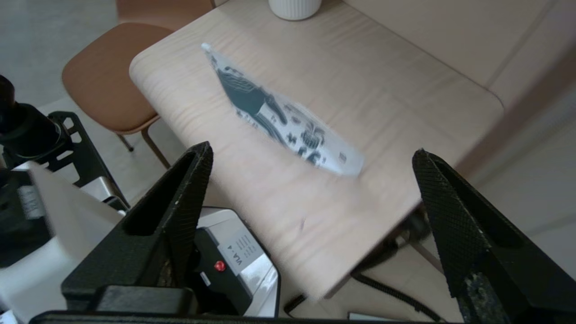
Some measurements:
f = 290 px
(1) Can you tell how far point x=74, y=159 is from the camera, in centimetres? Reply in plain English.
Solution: It's 59.4 centimetres away.
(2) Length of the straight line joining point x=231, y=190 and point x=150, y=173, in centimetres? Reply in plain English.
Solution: Looks like 117.4 centimetres.
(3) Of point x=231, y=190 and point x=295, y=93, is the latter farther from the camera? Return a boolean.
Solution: True
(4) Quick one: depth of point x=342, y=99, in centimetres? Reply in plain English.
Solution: Maybe 40.6 centimetres.
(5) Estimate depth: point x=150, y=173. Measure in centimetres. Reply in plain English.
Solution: 136.5 centimetres.
